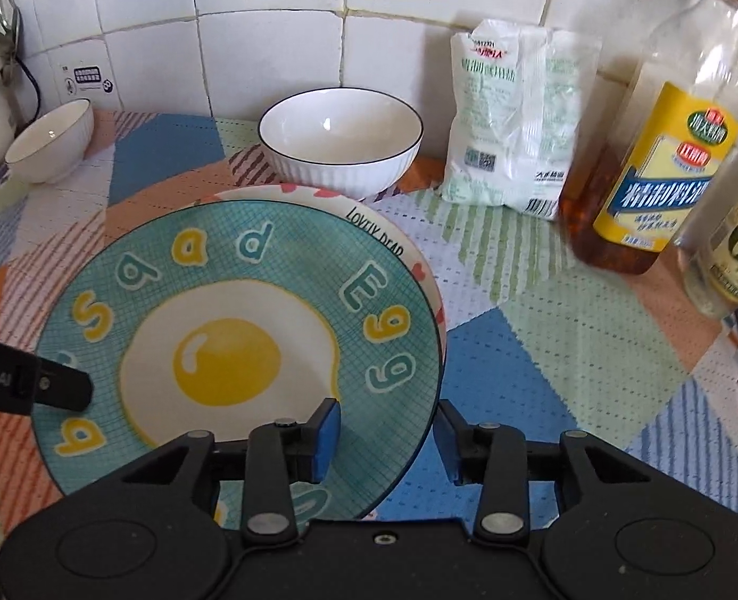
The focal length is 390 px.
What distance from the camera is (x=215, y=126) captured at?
14.22 inches

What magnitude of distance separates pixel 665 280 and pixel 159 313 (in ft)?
1.257

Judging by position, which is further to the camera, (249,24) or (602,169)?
(249,24)

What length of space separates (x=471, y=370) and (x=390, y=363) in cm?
8.3

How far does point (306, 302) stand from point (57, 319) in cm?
13.3

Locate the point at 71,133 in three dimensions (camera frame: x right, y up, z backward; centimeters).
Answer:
(-30.8, 17.5, -29.7)

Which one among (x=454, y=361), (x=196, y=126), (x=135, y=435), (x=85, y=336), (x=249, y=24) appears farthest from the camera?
(x=196, y=126)

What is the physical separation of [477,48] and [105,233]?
0.322m

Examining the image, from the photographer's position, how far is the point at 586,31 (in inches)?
8.14

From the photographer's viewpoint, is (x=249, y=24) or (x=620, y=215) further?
(x=249, y=24)

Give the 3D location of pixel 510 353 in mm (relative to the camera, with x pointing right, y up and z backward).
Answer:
(87, -33, -232)

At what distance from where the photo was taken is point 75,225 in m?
0.288

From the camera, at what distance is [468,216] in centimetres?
30.1

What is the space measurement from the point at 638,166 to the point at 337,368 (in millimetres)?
224

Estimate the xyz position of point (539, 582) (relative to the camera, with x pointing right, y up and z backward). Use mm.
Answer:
(24, -39, -41)

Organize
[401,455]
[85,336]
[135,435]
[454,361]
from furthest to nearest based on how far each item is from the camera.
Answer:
[454,361]
[85,336]
[135,435]
[401,455]

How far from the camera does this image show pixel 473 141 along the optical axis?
25.9 cm

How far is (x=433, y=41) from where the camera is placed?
26.0 cm

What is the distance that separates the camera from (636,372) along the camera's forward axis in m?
0.227

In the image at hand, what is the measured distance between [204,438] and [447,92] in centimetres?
30.9

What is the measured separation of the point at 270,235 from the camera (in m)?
0.209

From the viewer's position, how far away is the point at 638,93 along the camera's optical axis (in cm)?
19.9

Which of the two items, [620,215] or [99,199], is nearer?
[620,215]
